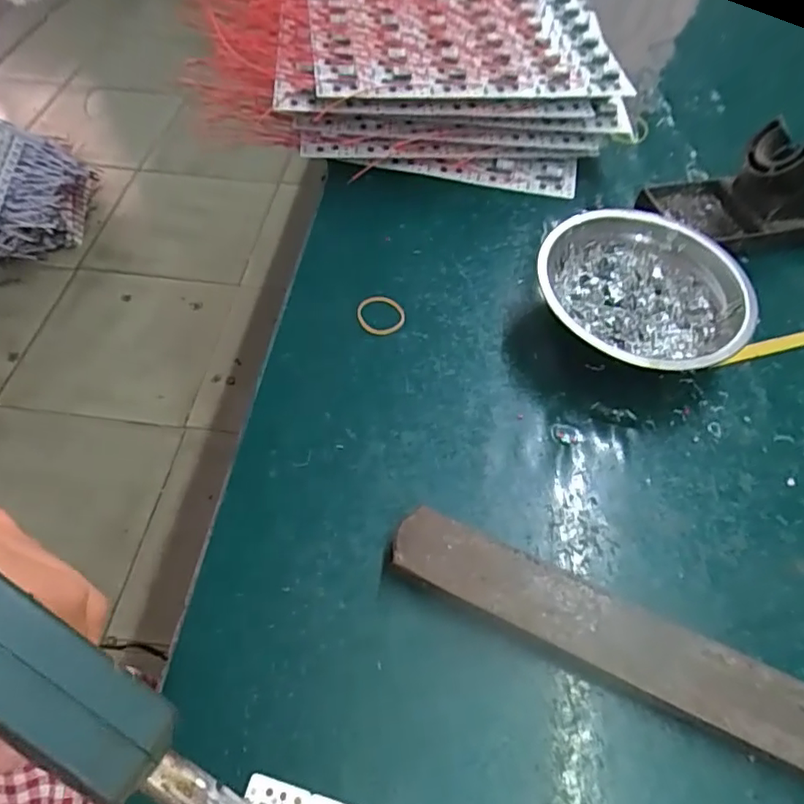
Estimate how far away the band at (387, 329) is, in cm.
37.1
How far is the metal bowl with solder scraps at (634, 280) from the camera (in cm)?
35.9
